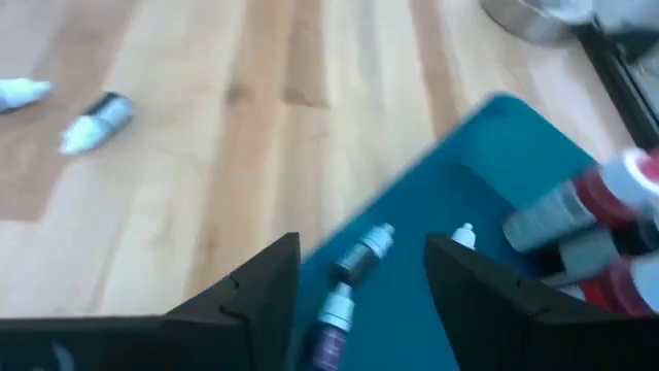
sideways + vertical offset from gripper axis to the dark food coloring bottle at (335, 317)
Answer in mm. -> Move the gripper 8 mm left and 75 mm down.
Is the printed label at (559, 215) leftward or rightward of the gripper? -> I'd say right.
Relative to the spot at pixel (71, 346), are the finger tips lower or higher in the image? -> In the image, the finger tips appear higher than the spot at pixel (71, 346).
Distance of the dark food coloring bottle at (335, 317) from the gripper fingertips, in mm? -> Looks like 90 mm.
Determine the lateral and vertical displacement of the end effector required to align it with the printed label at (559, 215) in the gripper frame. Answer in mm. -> Aligning the claw with the printed label at (559, 215) in the tool frame takes 130 mm right and 32 mm down.
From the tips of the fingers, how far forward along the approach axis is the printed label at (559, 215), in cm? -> I'd say 8.9 cm.
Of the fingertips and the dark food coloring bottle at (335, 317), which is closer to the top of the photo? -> The fingertips are closer to the top edge than the dark food coloring bottle at (335, 317).
